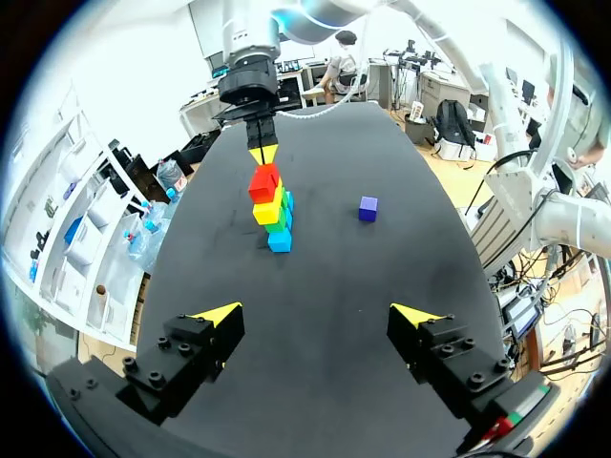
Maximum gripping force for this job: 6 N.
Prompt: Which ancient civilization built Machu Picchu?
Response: The Inca

Prompt: How far would I have to move to get from the surface at (479, 266) to the surface at (159, 284) in a straight line, in inches?
Response: 24.9

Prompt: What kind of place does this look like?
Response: It looks like a robotics lab or workshop with desks and equipment around the room.

Prompt: Find the real distance, not the image one, between the surface at (402, 124) and the point at (272, 205). I need it in inches.
Response: 96.3

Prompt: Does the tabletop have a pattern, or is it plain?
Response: The tabletop is mostly plain dark grey, without a bold pattern.

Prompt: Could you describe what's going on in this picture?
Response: A robot arm reaches over a dark table where brightly coloured blocks are grouped together, with one more block sitting apart. Two black gripper jaws with yellow tips show in the foreground. Around the table is a busy room with white shelves, desks, a backpack and a seated person.

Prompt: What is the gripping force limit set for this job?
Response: The maximum gripping force is set at 6 N.

Prompt: Which is at a greater distance from the camera, the surface at (479, 266) or the surface at (454, 124)?
Response: surface at (454, 124)

